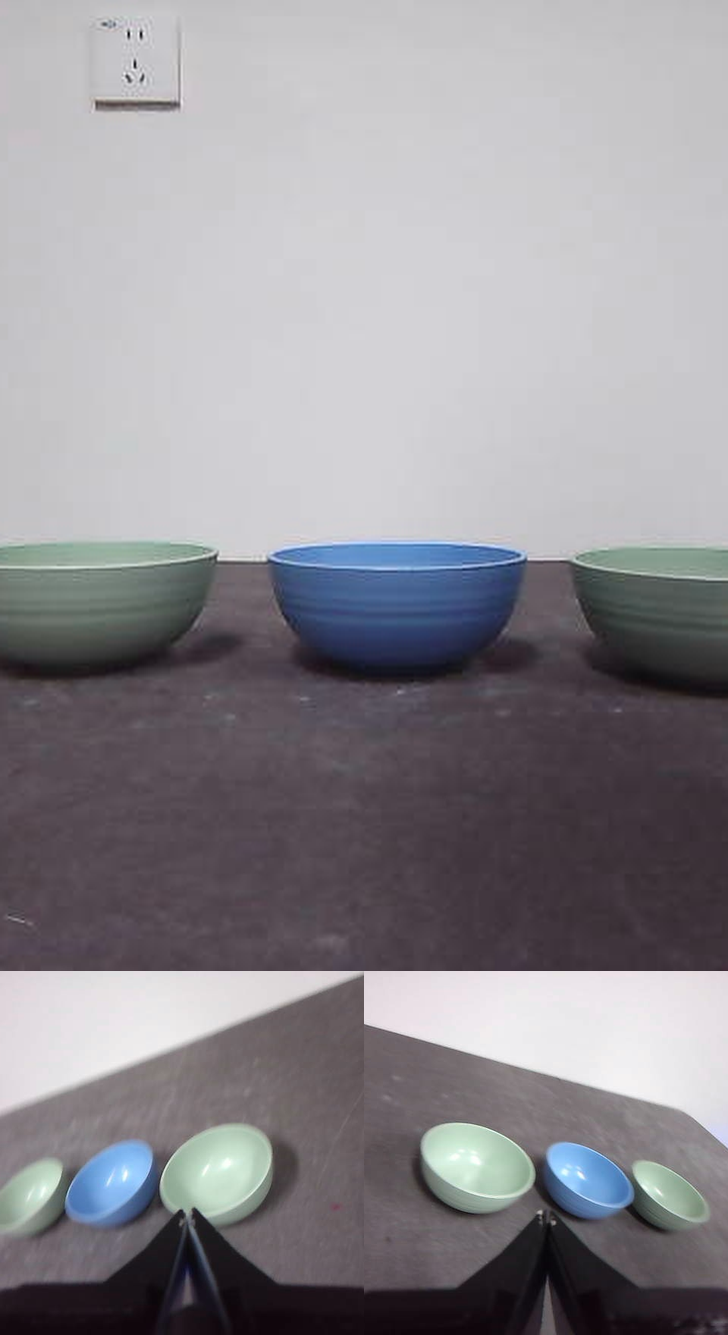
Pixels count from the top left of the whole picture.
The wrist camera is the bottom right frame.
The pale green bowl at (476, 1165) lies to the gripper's left.
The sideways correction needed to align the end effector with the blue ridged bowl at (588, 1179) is 2.6 inches to the right.
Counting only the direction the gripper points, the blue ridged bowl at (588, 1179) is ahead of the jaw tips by 14.9 inches.
